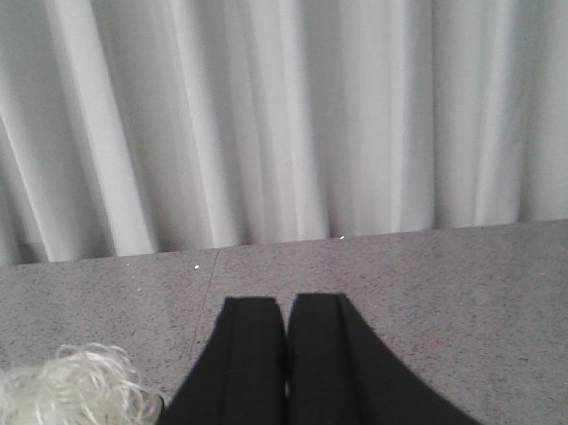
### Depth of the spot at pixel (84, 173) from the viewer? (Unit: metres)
approximately 0.727 m

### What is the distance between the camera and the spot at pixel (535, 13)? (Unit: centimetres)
approximately 60.4 cm

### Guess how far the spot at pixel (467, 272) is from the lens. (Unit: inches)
approximately 23.9 in

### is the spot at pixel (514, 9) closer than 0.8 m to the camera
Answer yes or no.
yes

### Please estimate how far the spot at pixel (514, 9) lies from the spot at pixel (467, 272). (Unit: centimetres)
approximately 32.5 cm

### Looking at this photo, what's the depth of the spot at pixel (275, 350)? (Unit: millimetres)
approximately 87 mm

